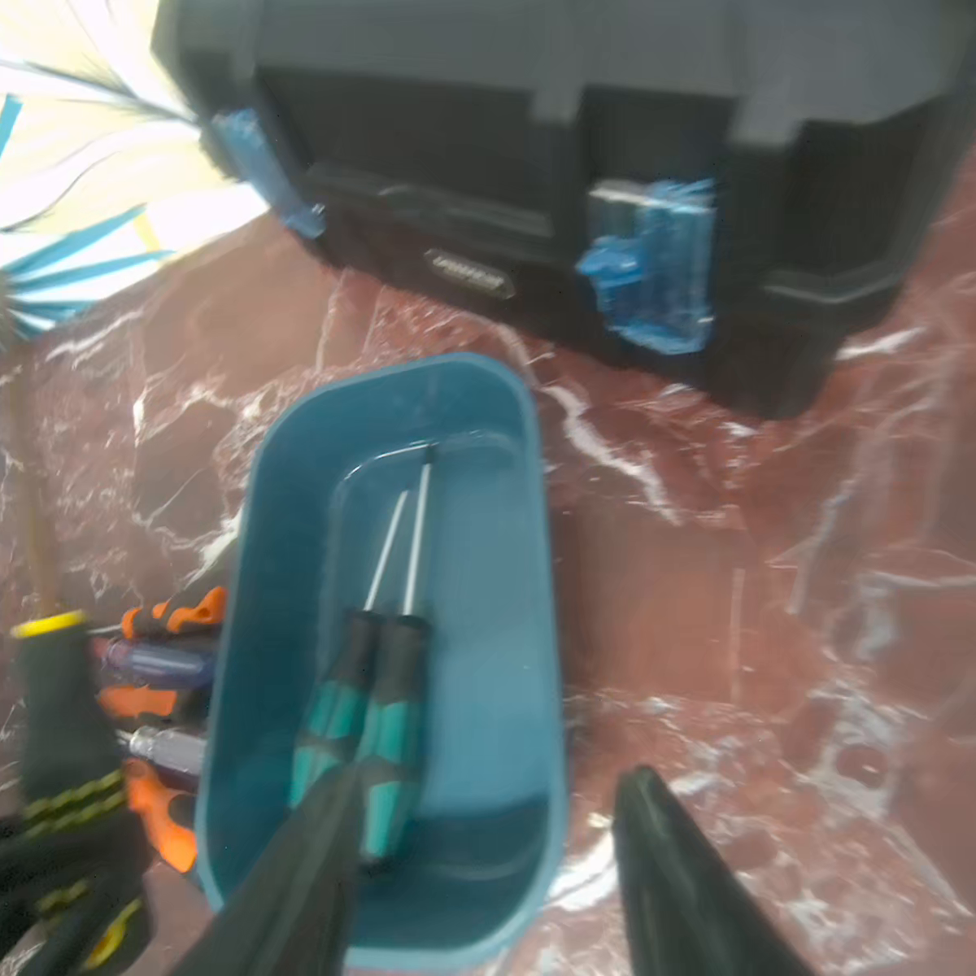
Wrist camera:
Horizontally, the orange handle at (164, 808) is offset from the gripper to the left.
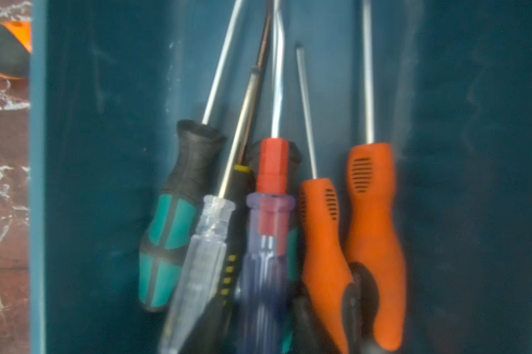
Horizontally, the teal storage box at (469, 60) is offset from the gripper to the right.
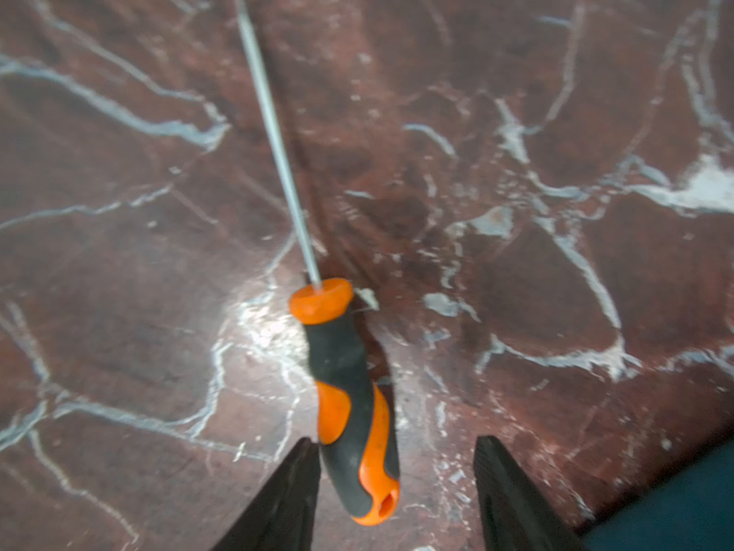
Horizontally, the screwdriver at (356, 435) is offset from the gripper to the left.
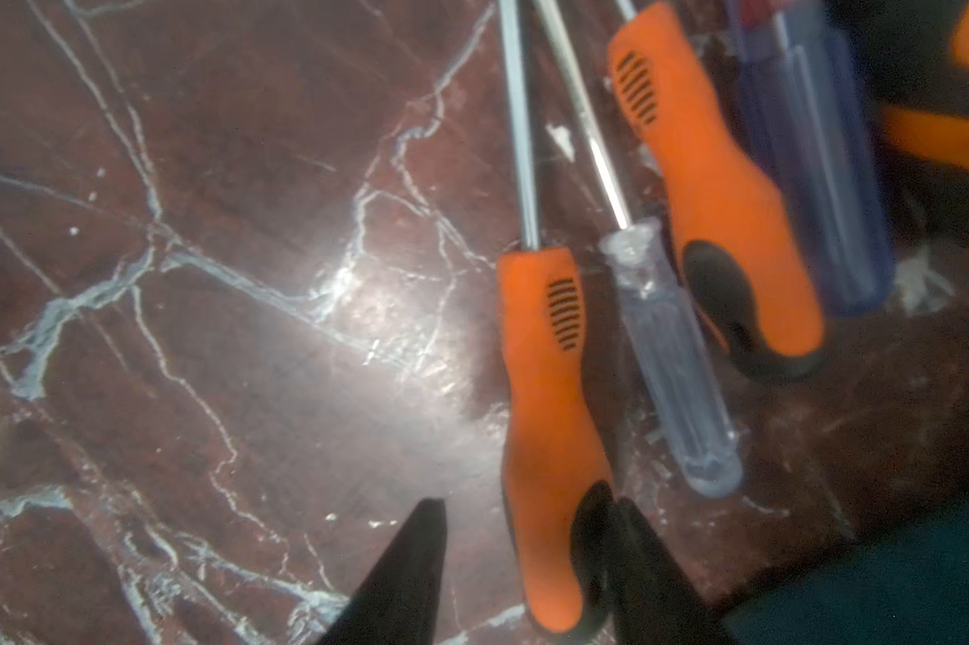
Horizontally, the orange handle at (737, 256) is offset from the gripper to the right.
